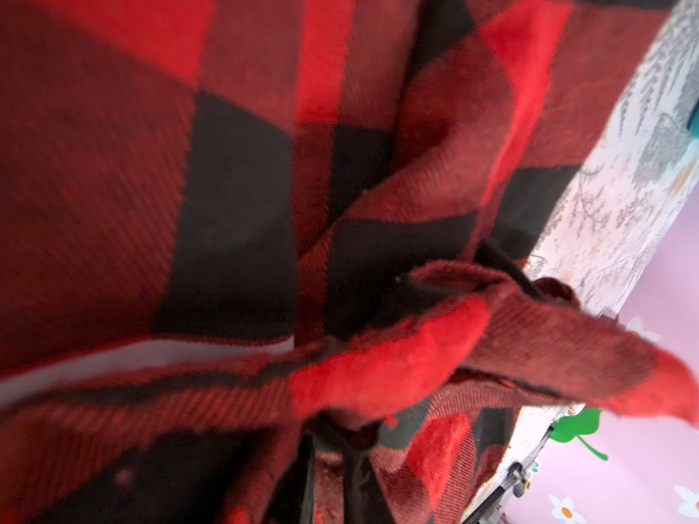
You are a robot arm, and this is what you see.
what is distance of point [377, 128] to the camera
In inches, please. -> Looks like 2.8 in.
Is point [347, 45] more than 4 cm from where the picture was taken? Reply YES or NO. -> YES
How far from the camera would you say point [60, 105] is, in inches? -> It's about 1.6 in away.
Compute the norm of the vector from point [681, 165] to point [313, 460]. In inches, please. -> It comes to 17.1 in.
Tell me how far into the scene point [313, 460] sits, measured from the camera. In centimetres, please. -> It's 7.3 cm away.
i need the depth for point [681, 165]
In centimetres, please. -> Point [681, 165] sits about 31.3 cm away.
